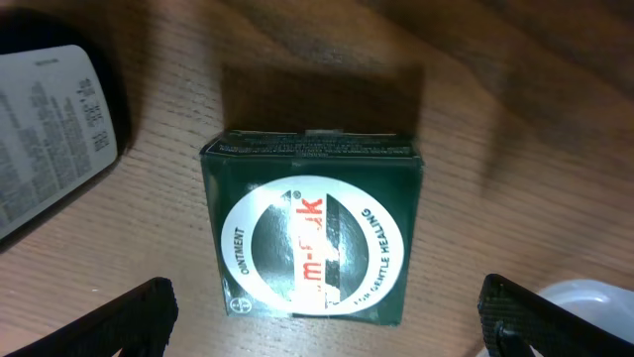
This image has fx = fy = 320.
Prompt: The dark green carton at column 313, row 193 less wide than 10 centimetres? (yes/no)
Response: yes

Prompt: what's the real distance the dark bottle at column 64, row 117 to the dark green carton at column 313, row 193
Response: 7 centimetres

